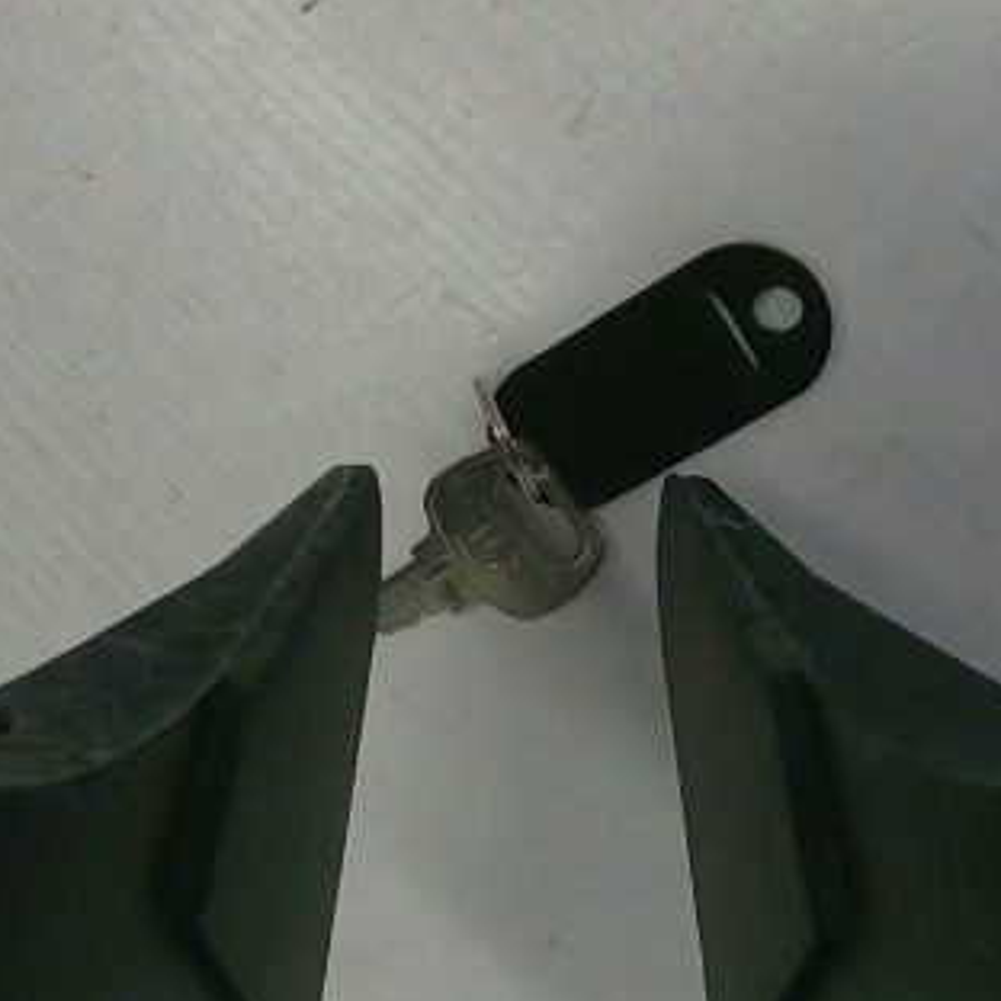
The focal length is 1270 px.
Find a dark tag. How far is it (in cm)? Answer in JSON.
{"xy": [723, 341], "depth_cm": 16.1}
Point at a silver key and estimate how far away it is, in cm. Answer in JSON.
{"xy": [502, 550], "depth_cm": 17.3}
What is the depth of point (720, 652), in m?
0.101
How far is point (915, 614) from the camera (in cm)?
16.5
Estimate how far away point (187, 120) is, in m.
0.172
